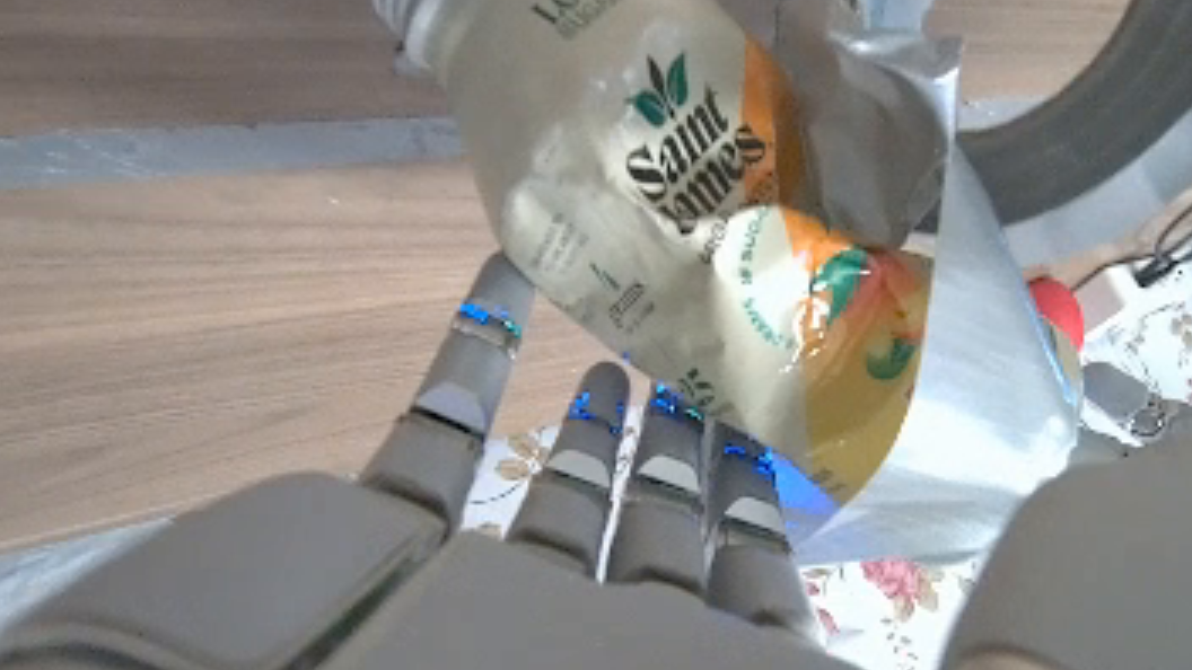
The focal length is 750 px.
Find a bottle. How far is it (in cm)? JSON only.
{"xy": [618, 93], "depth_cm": 12.6}
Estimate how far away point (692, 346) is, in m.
0.13
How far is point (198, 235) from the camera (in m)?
0.25
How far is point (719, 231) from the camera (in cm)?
12.7
